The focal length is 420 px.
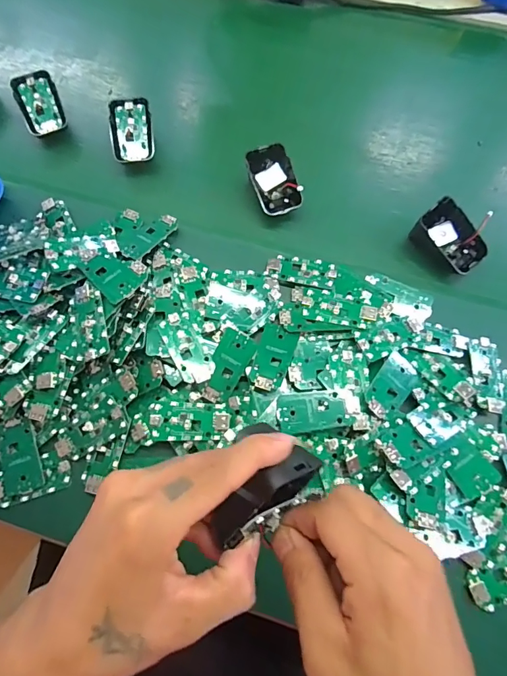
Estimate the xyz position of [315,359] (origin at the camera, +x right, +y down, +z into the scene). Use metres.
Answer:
(0.053, 0.017, 0.366)

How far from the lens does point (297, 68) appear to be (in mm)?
559

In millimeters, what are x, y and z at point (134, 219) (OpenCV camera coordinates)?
(-120, -120, 413)

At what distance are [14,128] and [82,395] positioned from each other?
35.1cm

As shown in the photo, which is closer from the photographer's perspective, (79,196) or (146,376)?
(146,376)

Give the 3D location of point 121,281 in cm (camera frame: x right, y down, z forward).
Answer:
(-11.3, -4.8, 35.3)

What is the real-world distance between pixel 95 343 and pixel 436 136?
0.431 metres

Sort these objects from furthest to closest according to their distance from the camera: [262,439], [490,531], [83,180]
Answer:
[83,180] > [490,531] > [262,439]

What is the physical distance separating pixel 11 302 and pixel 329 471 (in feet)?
0.955

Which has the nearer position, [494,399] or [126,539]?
[126,539]

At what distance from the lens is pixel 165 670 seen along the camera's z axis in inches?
17.95

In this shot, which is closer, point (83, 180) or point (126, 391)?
point (126, 391)

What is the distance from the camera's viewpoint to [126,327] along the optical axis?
0.355m

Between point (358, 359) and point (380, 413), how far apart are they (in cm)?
4.8

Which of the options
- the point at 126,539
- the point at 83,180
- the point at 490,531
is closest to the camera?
the point at 126,539

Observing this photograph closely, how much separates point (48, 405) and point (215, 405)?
0.452 ft

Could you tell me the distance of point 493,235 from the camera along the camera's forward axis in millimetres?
435

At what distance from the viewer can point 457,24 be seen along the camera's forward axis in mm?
558

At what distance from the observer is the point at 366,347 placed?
36.7cm

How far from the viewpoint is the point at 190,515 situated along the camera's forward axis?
0.624 ft

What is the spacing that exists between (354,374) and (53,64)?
1.686 feet

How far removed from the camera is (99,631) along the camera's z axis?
0.184 meters

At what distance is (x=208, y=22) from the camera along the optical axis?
56.2 cm
